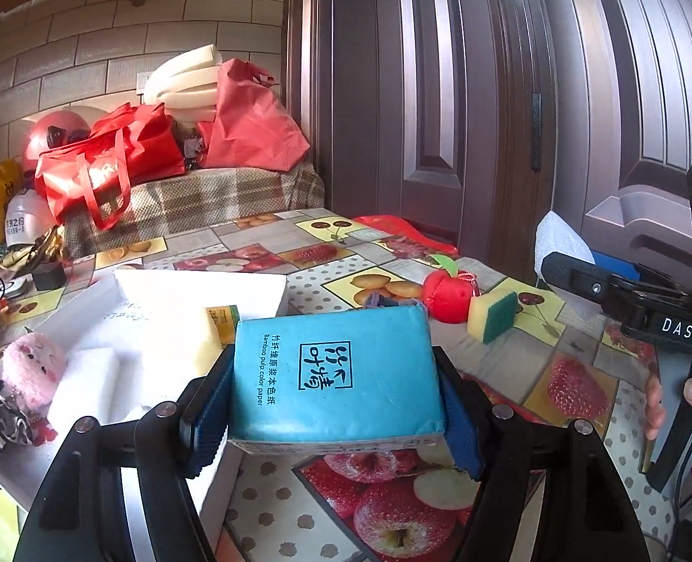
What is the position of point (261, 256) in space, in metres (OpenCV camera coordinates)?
(-0.137, -0.039, 0.477)

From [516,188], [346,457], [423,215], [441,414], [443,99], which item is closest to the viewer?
[441,414]

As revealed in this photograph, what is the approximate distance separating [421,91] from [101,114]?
3.091 feet

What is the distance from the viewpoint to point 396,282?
1.314ft

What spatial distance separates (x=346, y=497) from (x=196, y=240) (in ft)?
1.748

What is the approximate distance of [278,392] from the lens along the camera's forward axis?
0.302 feet

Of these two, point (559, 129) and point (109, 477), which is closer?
point (109, 477)

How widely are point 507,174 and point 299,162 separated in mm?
523

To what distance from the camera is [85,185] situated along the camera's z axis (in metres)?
0.471

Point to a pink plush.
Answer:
(34, 366)

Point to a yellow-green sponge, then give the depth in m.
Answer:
(494, 314), 0.266 m

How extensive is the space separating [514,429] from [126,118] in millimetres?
872

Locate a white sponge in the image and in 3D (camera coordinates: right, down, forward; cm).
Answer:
(86,388), at (-19.8, 8.4, 15.8)

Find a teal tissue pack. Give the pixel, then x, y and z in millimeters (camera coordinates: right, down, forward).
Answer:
(337, 373), at (-3, 30, 95)

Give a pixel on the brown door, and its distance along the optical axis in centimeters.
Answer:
[460,103], 63.4 centimeters

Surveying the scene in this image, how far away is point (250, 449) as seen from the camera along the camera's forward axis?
9.2 centimetres

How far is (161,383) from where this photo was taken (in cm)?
20.5

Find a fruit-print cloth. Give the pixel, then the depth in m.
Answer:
(386, 506), 0.135 m

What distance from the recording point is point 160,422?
0.211 feet

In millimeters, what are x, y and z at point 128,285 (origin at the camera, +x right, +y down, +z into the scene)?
(-281, 7, 321)

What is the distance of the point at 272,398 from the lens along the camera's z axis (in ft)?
0.298

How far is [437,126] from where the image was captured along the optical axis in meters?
0.712

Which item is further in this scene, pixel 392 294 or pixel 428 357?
pixel 392 294
